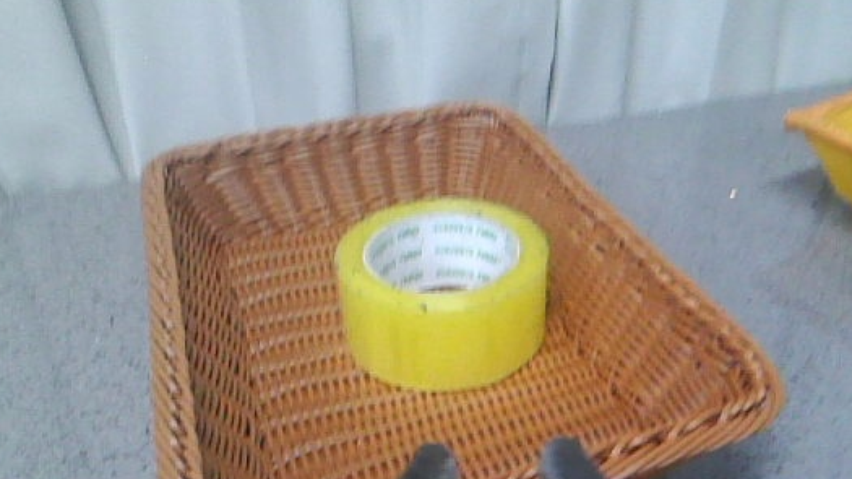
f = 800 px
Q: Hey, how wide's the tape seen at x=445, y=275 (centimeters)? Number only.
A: 10.1
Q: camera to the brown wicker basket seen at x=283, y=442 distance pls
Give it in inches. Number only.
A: 14.4
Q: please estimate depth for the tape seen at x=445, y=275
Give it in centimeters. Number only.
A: 43.7
